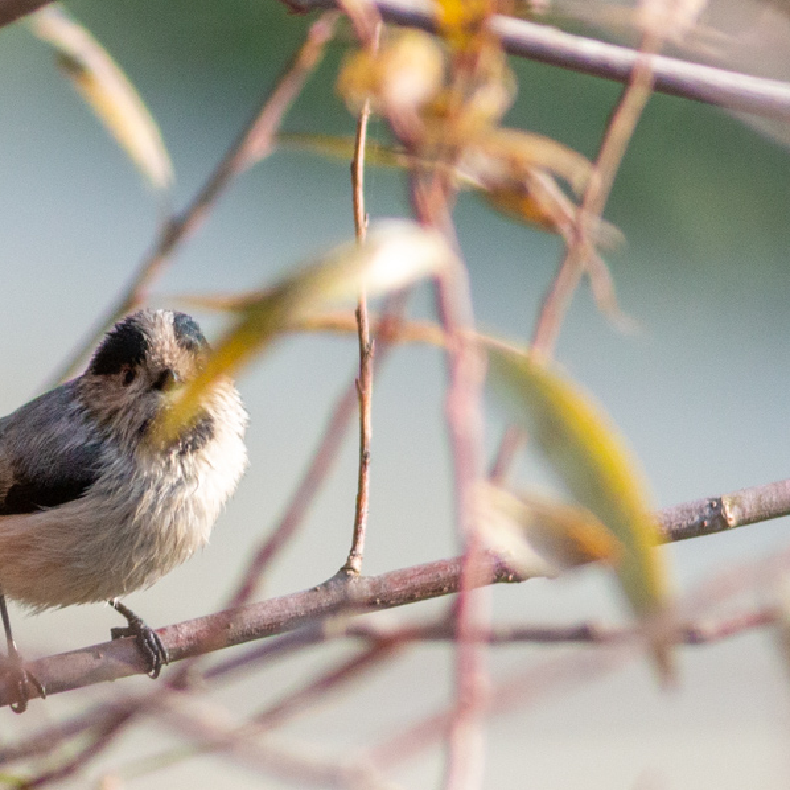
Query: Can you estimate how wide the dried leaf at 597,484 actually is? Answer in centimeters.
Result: About 1.0 cm
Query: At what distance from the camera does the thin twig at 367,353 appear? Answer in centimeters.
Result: About 34.7 cm
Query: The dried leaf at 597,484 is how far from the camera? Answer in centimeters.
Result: About 28.8 cm
